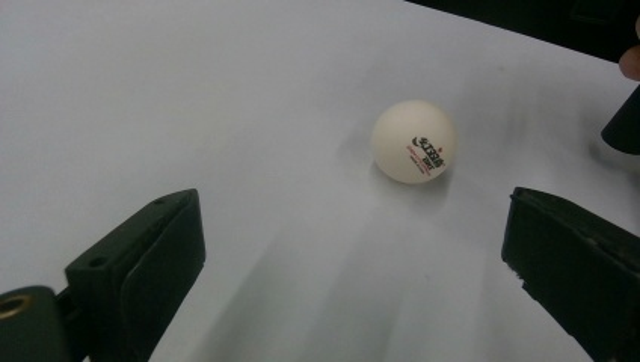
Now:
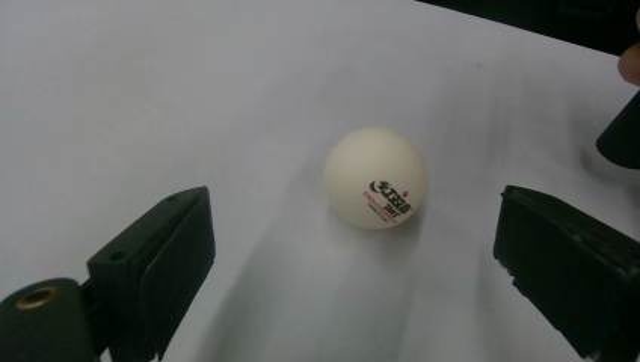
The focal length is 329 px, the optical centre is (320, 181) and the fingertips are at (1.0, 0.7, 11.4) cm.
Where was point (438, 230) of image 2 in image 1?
[463, 192]
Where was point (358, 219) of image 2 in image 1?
[399, 172]
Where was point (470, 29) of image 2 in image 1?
[493, 38]
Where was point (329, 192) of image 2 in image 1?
[375, 151]
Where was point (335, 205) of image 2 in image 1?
[380, 161]
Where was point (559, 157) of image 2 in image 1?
[569, 147]
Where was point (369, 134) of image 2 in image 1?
[411, 104]
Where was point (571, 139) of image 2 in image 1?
[580, 132]
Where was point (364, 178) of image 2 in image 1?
[407, 136]
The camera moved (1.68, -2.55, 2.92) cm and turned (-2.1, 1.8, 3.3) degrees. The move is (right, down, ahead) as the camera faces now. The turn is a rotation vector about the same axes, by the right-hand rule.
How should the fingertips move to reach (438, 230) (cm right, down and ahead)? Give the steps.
Same point in image 1: (463, 192)
Lens distortion: small
Corrected for the turn = (463, 192) rotated by (2.1, -1.8, -3.3) degrees = (451, 172)
Shift in y = 172 - 230 = -58 px
Pixels from centre = 172 - 181 = -9 px
Depth = (focal length * move down - pixels from centre * move ahead) / shift = (329 * (-2.55) - (-9) * 2.92) / (-58) = (-838.95 - (-26.28)) / (-58) = -812.67 / (-58) = 14.0 cm
Right of the camera = (x - centre x) * depth / focal length = (438 - 320) * 14.0 / 329 = 5.0 cm
Down from the camera = (y - centre y) * depth / focal length = (230 - 181) * 14.0 / 329 = 2.1 cm
From the fingertips = (right, down, depth) - fingertips = (5.0, 2.1, 14.0) - (1.0, 0.7, 11.4) = (4.0, 1.4, 2.6) cm
Between the fingers? no
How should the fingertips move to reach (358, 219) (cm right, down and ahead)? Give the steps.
Same point in image 1: (399, 172)
Lens distortion: small
Corrected for the turn = (399, 172) rotated by (2.1, -1.8, -3.3) degrees = (387, 156)
Shift in y = 156 - 219 = -63 px
Pixels from centre = 156 - 181 = -25 px
Depth = (focal length * move down - pixels from centre * move ahead) / shift = (329 * (-2.55) - (-25) * 2.92) / (-63) = (-838.95 - (-73)) / (-63) = -765.95 / (-63) = 12.2 cm
Right of the camera = (x - centre x) * depth / focal length = (358 - 320) * 12.2 / 329 = 1.4 cm
Down from the camera = (y - centre y) * depth / focal length = (219 - 181) * 12.2 / 329 = 1.4 cm
From the fingertips = (right, down, depth) - fingertips = (1.4, 1.4, 12.2) - (1.0, 0.7, 11.4) = (0.4, 0.7, 0.8) cm
Between the fingers? maybe
